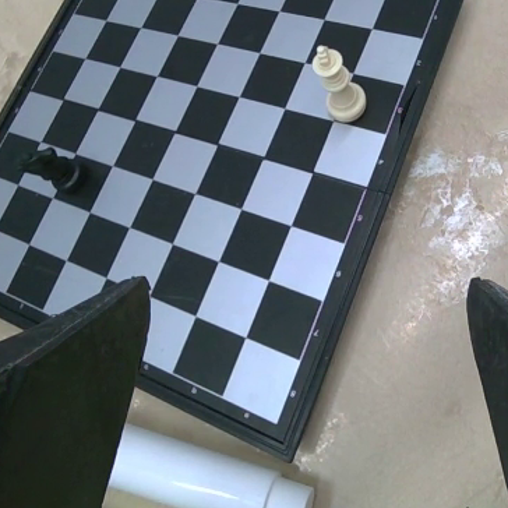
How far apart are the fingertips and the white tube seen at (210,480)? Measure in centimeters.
19.5 centimeters
